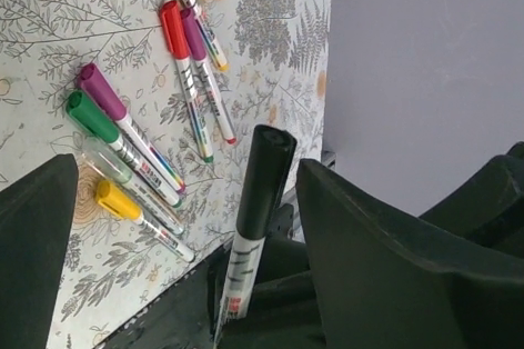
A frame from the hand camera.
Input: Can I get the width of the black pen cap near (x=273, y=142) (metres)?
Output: 0.012 m.
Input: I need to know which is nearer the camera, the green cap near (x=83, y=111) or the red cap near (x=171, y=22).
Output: The green cap.
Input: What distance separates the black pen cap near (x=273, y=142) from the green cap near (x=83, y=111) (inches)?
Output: 6.1 in.
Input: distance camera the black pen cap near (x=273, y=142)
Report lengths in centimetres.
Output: 13.4 cm.
